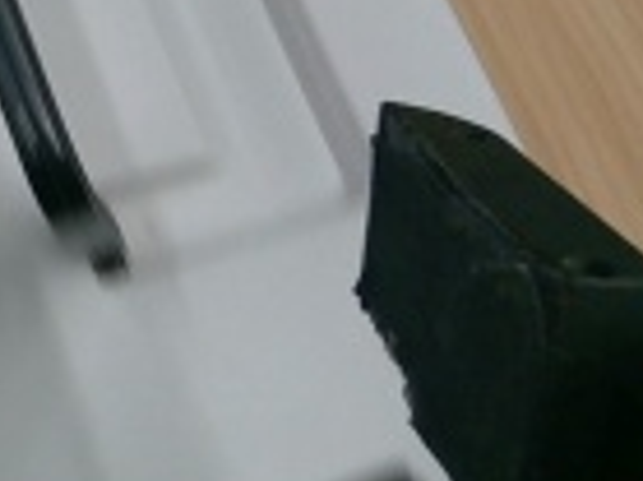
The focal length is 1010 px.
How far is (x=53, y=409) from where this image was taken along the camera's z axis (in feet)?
0.619

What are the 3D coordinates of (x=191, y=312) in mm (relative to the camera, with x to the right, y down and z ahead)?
(-26, 15, 206)

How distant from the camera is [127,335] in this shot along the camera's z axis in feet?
0.653

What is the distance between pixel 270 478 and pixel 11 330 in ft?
0.188

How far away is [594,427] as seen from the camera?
84mm

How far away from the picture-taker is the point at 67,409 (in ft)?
0.623

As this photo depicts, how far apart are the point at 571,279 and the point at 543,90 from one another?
34.5cm

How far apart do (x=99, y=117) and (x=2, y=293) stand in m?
0.045

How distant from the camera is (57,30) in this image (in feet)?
0.702

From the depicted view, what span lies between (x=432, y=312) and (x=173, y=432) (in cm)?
11.1

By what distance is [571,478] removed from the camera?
8.6cm

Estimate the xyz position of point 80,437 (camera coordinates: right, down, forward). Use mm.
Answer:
(-45, 37, 189)

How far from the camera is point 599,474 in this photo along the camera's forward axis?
8.6 cm

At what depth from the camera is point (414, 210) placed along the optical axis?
3.94 inches

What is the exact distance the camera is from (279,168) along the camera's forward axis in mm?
226

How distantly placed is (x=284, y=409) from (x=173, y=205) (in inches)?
1.83

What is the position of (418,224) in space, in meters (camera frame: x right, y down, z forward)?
(0.008, -0.002, 0.099)
